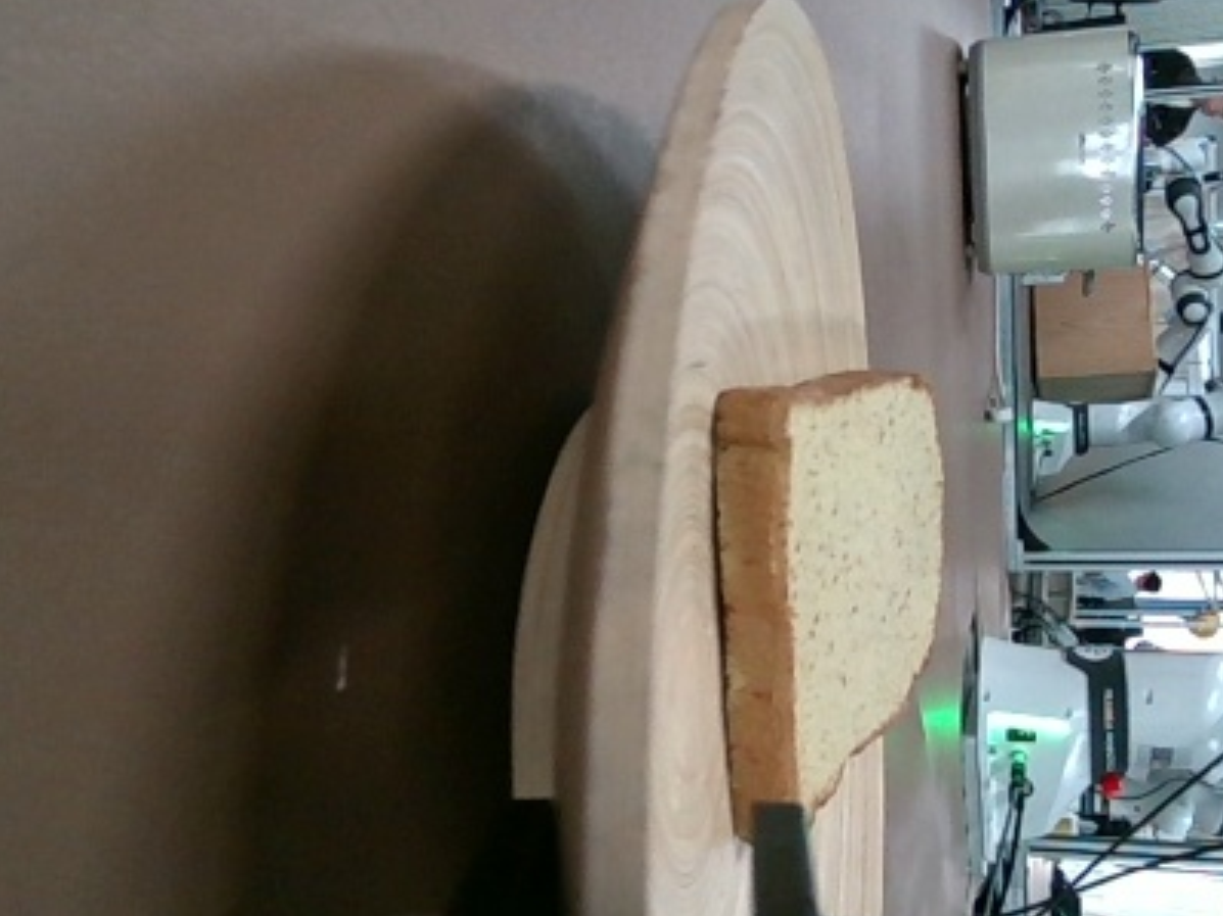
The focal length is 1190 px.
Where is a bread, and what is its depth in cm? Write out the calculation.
Pixel: (829, 461)
Opposite edges: (825, 379), (839, 780)
Apparent span = sqrt((839 - 825)^2 + (780 - 379)^2) = 401 px
True span ≈ 10.4 cm
Distance from the camera = focal length * true span / apparent span = 1190 * 10.4 / 401 = 30.9 cm
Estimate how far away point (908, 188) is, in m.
0.817
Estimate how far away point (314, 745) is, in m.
0.162
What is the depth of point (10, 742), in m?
0.116
